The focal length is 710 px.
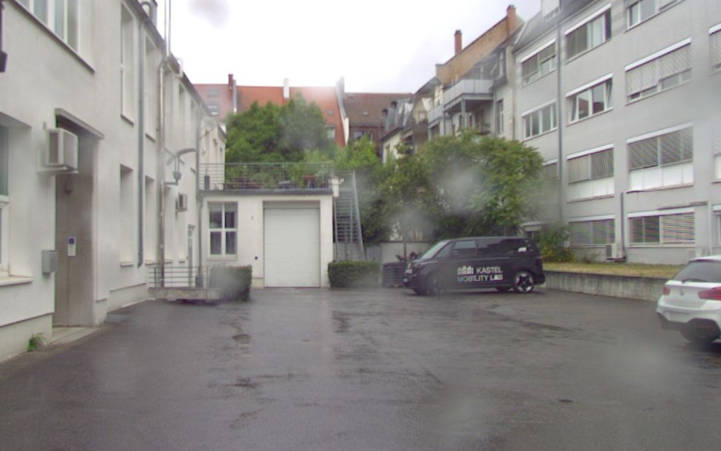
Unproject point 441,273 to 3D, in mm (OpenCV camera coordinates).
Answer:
(2615, 1577, 24252)

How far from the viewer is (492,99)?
45.5 m

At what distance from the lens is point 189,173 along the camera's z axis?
2750cm

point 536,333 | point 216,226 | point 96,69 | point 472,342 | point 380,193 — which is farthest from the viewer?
point 380,193

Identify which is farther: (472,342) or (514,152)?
(514,152)

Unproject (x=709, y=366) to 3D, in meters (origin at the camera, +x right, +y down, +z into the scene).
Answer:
(4.92, 1.95, 10.87)

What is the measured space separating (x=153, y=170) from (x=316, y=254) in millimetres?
11115

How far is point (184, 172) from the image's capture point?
26.3 m

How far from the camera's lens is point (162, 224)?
20.9 m

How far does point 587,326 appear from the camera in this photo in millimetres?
15249

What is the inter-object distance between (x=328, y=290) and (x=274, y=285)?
2467 millimetres

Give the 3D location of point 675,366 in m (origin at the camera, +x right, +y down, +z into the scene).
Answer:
(4.63, 2.03, 11.28)

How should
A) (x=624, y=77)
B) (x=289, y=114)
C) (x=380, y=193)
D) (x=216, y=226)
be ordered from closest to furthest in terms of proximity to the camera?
(x=216, y=226), (x=624, y=77), (x=380, y=193), (x=289, y=114)

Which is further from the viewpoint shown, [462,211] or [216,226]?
[462,211]

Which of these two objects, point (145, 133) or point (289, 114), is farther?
point (289, 114)

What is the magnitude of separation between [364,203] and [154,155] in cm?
2147

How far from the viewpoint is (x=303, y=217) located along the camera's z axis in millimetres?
30557

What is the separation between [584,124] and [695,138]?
4700 millimetres

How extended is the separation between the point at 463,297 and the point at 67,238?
14.7 metres

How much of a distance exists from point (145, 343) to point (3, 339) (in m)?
2.75

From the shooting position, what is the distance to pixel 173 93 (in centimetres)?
2364

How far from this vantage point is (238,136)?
60359mm

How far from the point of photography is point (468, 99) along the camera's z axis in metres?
45.2
